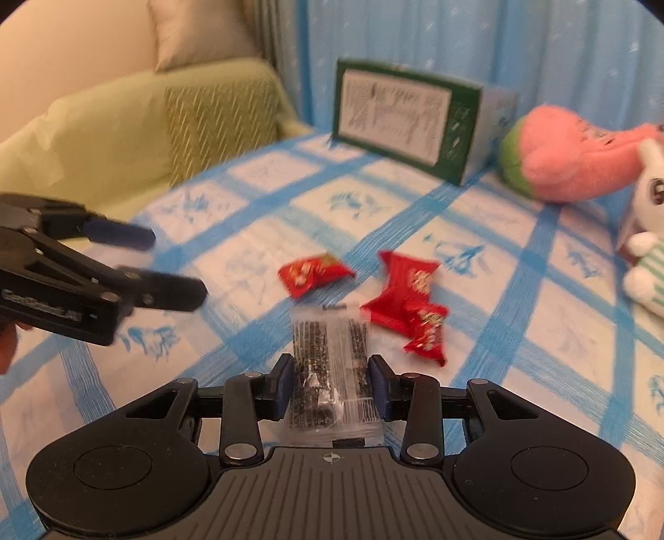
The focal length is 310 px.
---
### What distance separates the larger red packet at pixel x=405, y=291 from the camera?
19.3 cm

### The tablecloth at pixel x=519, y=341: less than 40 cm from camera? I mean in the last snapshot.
Yes

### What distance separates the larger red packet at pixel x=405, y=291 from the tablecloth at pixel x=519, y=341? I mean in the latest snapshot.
9.2 cm

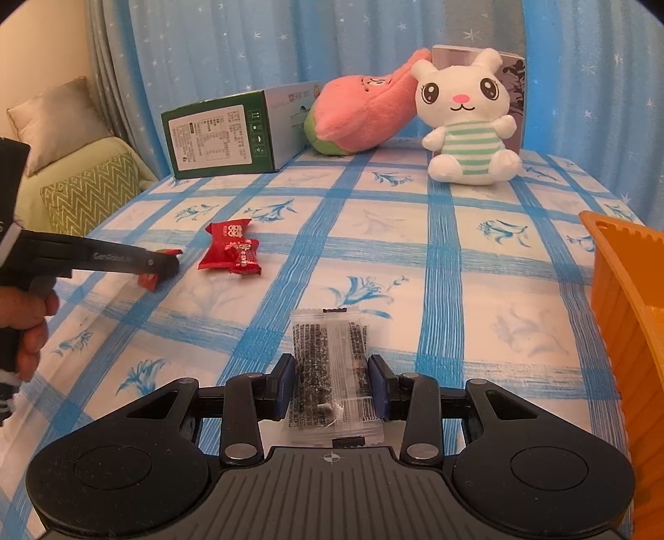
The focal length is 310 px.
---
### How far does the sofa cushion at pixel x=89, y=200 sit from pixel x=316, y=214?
102.0 cm

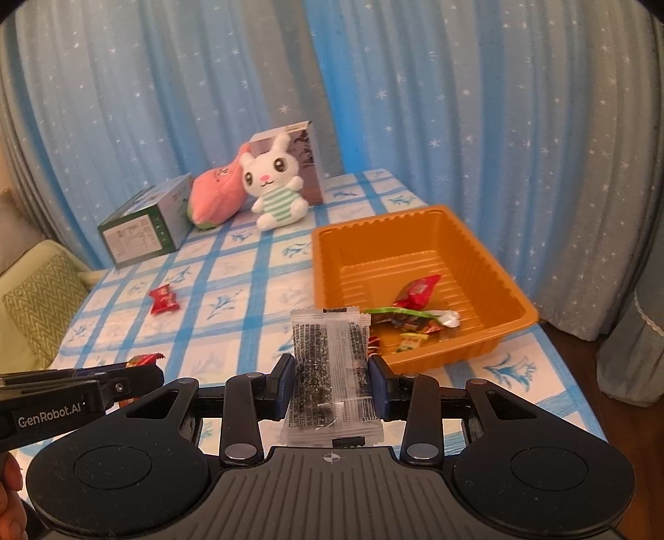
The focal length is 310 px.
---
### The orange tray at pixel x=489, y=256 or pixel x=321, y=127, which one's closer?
The orange tray at pixel x=489, y=256

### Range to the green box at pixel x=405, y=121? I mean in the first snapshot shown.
33.4 cm

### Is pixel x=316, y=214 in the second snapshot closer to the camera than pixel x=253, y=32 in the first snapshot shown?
Yes

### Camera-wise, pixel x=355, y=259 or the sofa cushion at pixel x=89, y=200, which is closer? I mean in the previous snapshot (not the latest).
Pixel x=355, y=259

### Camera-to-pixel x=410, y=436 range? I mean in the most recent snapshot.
6.4 cm

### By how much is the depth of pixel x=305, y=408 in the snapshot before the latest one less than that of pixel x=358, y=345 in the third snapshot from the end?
2.2 cm

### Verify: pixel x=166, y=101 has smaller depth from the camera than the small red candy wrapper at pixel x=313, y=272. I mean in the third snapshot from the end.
No

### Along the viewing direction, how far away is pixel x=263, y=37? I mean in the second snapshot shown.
60.1 cm

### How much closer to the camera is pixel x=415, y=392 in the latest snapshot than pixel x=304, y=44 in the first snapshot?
85.0 cm

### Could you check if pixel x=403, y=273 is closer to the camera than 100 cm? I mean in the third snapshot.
Yes

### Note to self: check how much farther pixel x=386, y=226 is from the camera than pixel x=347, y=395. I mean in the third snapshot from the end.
14.2 cm

